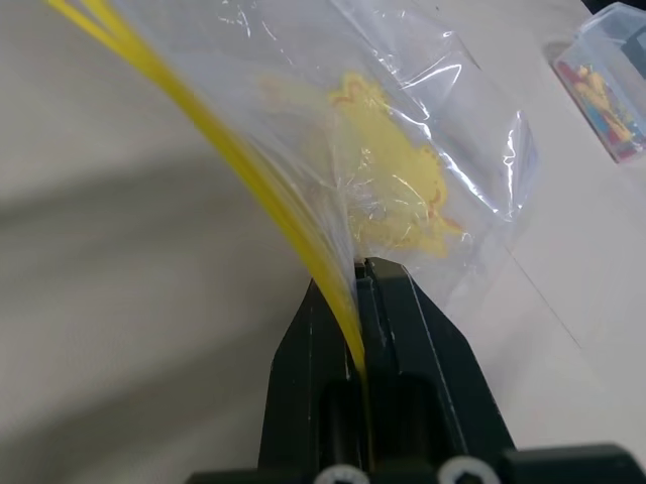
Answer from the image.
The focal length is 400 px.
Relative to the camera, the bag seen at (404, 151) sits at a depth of 126 millimeters.
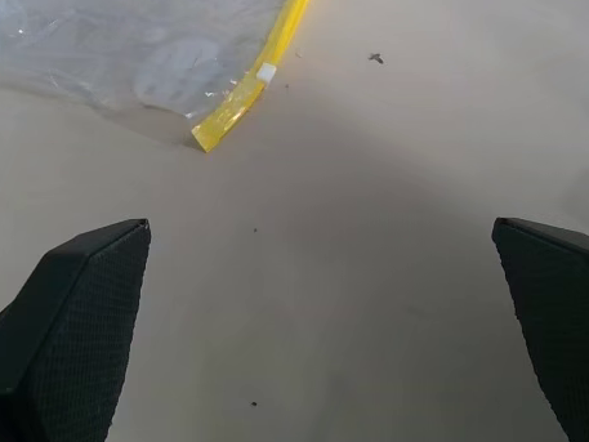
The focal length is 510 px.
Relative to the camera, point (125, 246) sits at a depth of 88 millimeters.
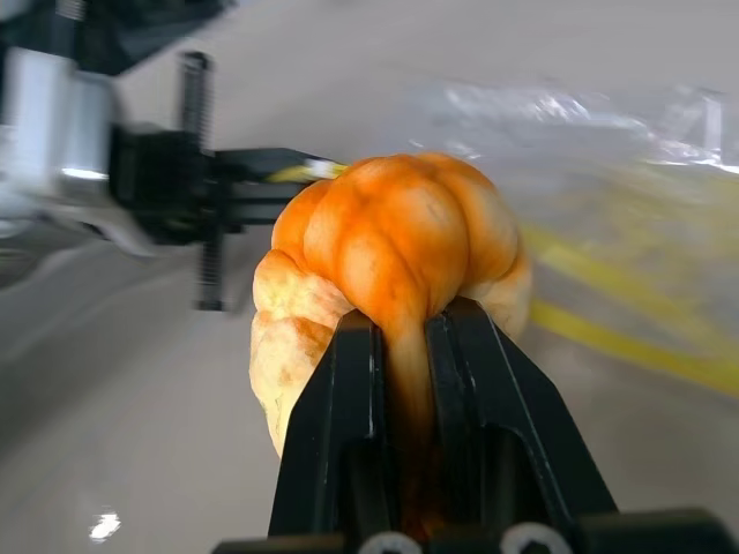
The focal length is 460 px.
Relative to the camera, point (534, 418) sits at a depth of 62 millimeters.
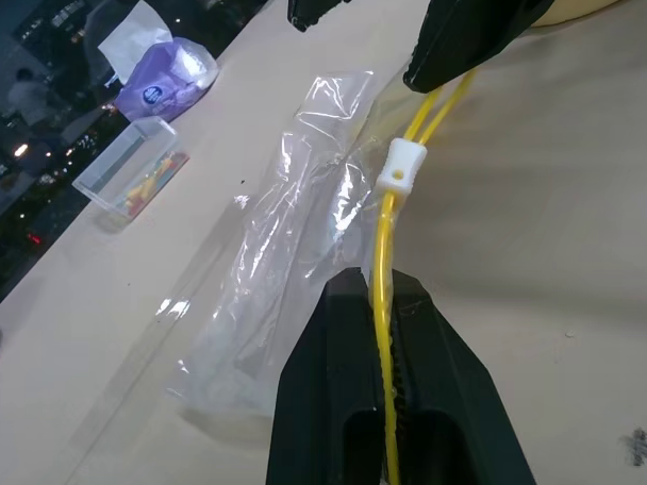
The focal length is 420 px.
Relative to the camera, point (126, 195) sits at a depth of 417 millimeters.
